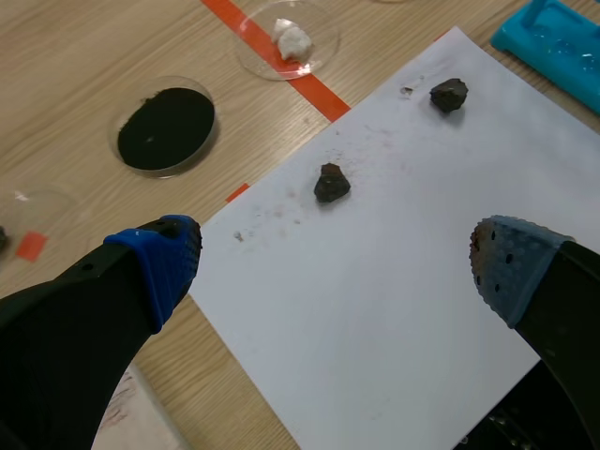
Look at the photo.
### I need to know which is nearer the camera, point (230, 67) or the small dark brown-black lumpy rock at (330, 183).
The small dark brown-black lumpy rock at (330, 183)

### Which of point (81, 328) and point (136, 210) is at the front, depth-wise?
Point (81, 328)

### Can you tell if the similar dark angular rock at (449, 95) is more than 23 inches away from the camera? Answer yes or no.
No

### From where the camera stands, is point (58, 149) or point (78, 277) closer?
Point (78, 277)

### What's the depth of point (445, 91) in this frame?
Roughly 10.7 inches

### Depth of point (331, 149) from the viewer?
Roughly 11.2 inches

